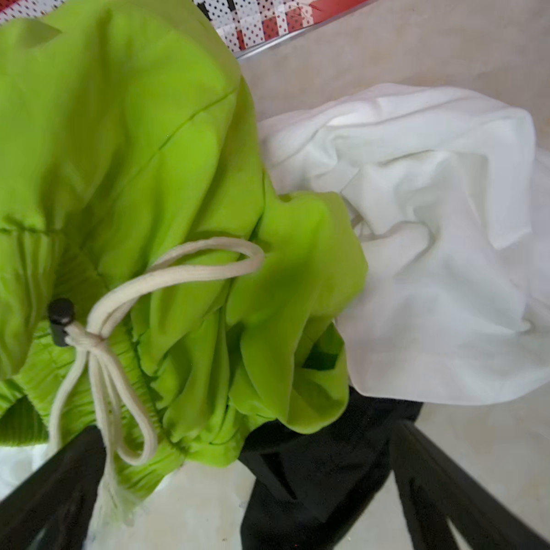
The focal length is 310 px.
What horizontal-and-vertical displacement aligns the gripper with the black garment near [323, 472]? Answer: right: 44 mm and down: 93 mm
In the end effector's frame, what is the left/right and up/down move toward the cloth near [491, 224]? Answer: right: 140 mm and up: 29 mm
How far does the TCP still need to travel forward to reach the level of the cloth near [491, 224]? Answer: about 105 mm
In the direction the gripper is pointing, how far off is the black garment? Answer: about 49 mm
